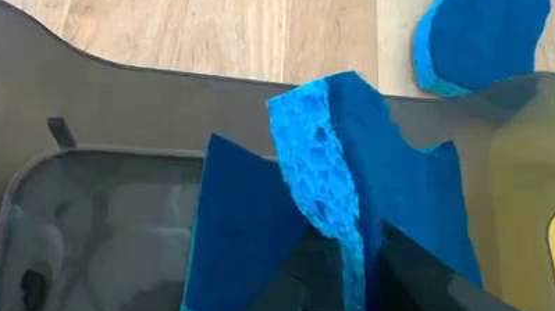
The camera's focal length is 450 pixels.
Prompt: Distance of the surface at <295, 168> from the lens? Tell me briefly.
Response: 0.09 m, roughly.

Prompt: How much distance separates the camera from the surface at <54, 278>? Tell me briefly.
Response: Roughly 0.16 m.

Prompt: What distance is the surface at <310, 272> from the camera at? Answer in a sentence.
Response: It's roughly 0.07 m from the lens.

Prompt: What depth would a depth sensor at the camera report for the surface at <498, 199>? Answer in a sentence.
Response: I'd estimate 0.20 m.

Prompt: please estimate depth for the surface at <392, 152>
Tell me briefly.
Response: 0.11 m, roughly.

